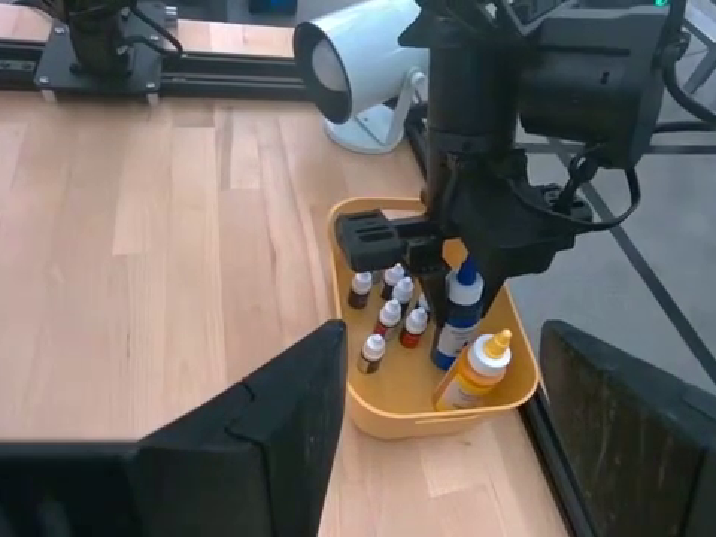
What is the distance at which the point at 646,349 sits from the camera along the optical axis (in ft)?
4.969

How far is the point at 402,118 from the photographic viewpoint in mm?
572

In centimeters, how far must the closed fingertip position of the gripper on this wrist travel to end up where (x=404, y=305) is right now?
33.4

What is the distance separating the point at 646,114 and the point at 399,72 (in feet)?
1.087

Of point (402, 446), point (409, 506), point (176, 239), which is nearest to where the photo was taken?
point (409, 506)

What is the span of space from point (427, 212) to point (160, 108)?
0.413m

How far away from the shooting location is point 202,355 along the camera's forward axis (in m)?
0.408

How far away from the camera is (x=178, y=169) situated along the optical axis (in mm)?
533

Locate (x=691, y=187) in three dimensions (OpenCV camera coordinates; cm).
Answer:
(155.4, -37.9, 213.2)

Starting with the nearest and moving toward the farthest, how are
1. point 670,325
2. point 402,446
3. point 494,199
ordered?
point 494,199, point 402,446, point 670,325

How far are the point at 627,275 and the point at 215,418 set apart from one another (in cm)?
193.1

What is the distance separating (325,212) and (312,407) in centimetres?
45.2

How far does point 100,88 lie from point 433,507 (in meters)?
0.553

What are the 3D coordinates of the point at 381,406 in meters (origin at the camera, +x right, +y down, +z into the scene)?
(0.020, 0.113, 0.399)

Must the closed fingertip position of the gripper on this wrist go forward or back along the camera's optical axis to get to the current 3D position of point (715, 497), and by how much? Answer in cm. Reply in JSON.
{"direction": "back", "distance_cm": 5.8}

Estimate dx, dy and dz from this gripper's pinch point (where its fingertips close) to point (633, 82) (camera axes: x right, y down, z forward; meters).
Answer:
(0.113, -0.106, 0.111)

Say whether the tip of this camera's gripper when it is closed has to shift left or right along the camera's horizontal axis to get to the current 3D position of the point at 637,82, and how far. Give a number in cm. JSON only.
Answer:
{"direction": "right", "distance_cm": 11.5}

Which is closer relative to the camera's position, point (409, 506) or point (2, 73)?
point (409, 506)

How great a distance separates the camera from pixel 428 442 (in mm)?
390

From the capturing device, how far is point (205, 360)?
1.330 ft

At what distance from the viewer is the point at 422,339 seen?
44.5cm

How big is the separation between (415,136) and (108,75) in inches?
14.44

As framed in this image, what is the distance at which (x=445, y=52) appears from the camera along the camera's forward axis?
26.8cm

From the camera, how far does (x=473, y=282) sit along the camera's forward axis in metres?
0.361

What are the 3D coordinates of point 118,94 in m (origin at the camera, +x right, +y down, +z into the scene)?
(-0.275, -0.200, 0.571)

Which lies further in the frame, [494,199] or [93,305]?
[93,305]

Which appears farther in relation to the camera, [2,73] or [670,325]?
[670,325]
